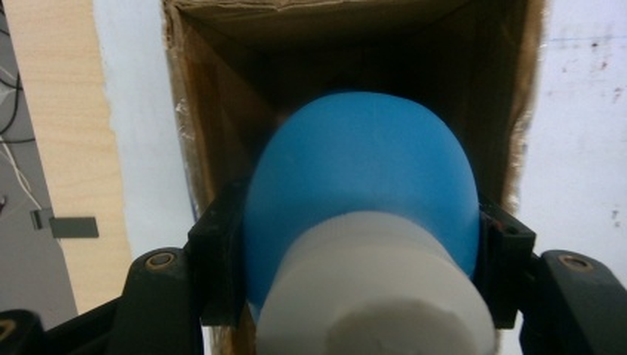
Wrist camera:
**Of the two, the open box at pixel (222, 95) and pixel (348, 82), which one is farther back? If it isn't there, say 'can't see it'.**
pixel (348, 82)

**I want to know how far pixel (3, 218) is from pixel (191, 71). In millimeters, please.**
1380

